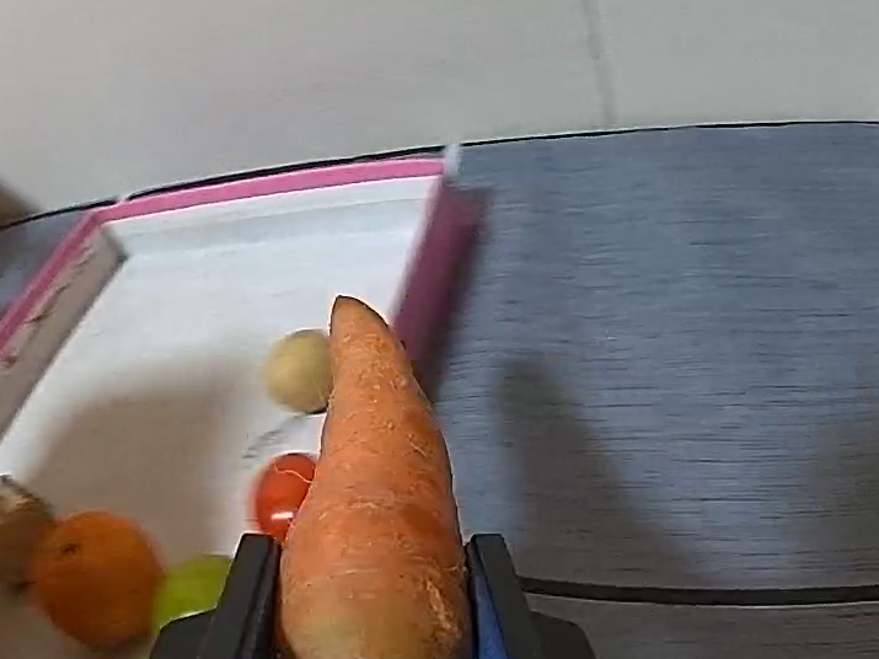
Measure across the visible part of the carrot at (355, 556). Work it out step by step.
True size ≈ 2.7 cm
Edges: (282, 556), (461, 556)
Size in pixels = 461 - 282 = 179 px
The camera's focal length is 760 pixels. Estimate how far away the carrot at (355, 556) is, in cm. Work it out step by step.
Distance from the camera = focal length · true size / size in pixels = 760 · 2.7 / 179 = 11.5 cm
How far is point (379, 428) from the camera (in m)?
0.13
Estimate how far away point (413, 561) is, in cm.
10.6
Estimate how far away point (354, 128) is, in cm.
34.6
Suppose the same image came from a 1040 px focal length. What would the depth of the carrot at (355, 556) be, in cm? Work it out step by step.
Distance from the camera = focal length · true size / size in pixels = 1040 · 2.7 / 179 = 15.7 cm
